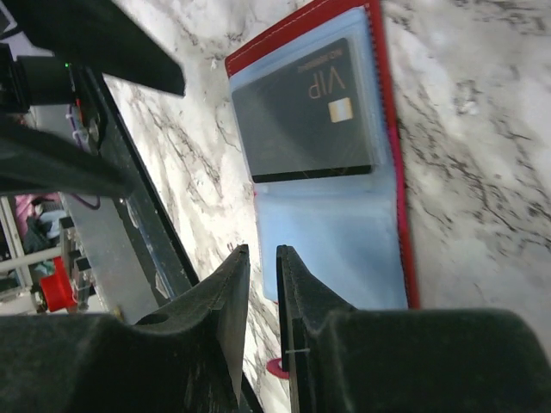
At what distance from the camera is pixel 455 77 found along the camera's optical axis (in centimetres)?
11.5

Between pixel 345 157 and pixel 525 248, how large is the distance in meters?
0.073

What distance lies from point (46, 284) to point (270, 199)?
1.065 metres

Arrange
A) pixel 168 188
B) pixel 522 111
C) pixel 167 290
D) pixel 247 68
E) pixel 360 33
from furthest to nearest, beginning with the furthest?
1. pixel 167 290
2. pixel 168 188
3. pixel 247 68
4. pixel 360 33
5. pixel 522 111

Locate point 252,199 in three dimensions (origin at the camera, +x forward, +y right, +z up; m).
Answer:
(0.226, -0.017, 0.007)

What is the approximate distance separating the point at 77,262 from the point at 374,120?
0.848 metres

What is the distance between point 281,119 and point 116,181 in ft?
0.274

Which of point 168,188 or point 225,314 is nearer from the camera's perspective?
point 225,314

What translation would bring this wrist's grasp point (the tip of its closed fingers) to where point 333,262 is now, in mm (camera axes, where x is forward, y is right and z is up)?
(22, 34, -8)

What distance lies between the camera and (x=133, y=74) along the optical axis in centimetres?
14.7

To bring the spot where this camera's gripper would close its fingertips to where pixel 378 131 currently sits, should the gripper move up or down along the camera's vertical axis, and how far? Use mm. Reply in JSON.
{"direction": "up", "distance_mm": 50}

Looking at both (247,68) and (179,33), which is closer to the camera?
(247,68)

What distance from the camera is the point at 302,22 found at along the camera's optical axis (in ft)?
0.491

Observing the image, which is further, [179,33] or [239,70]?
[179,33]

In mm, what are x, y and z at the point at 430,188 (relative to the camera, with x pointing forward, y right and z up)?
(132, 60, 8)

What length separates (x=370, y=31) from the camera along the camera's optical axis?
0.129m

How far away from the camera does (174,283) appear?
391 mm

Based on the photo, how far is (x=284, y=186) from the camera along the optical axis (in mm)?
184

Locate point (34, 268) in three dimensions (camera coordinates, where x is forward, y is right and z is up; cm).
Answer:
(194.9, -142.8, -34.5)

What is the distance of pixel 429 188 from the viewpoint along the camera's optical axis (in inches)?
5.22

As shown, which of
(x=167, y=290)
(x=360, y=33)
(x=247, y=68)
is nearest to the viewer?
(x=360, y=33)

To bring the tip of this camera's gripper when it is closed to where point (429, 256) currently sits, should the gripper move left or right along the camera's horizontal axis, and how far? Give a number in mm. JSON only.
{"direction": "right", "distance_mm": 69}

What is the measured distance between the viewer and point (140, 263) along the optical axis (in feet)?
1.516

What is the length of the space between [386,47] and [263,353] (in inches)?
9.11

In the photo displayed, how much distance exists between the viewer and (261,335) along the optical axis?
10.37 inches

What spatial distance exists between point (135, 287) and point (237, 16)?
44.5 centimetres

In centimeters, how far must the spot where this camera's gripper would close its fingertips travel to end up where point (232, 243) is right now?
11.7
